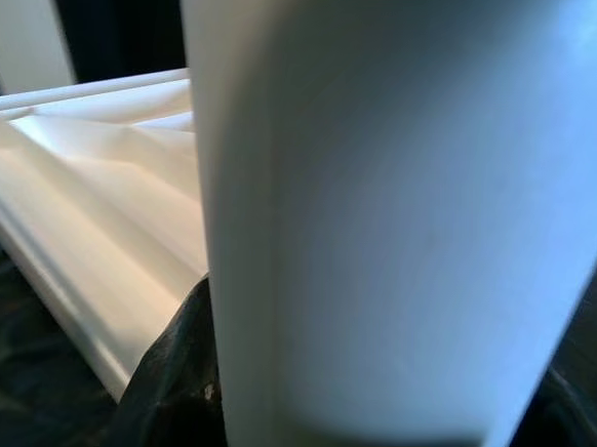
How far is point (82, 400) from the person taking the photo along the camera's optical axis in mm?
157

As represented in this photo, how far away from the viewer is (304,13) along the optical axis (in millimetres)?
43

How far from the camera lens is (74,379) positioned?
16.4cm

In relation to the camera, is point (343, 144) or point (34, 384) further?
point (34, 384)

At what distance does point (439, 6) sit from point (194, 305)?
0.056 m

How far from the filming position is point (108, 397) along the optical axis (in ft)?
0.520

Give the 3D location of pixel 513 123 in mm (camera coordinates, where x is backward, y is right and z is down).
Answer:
(-44, 23, -11)

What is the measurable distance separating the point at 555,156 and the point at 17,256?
0.787 ft

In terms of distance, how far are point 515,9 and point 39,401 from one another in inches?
7.43

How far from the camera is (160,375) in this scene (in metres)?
0.060

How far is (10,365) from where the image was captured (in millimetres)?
168

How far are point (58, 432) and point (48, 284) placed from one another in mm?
72

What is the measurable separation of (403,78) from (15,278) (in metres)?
0.229

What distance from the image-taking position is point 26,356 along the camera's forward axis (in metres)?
0.172

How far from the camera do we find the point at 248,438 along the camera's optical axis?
0.199ft

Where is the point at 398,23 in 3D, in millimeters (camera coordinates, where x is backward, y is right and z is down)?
(-41, 10, -20)

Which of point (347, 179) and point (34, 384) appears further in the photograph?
point (34, 384)

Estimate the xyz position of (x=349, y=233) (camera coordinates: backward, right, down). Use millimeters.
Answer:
(-50, 6, 1)

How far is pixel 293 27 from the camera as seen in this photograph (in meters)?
0.044
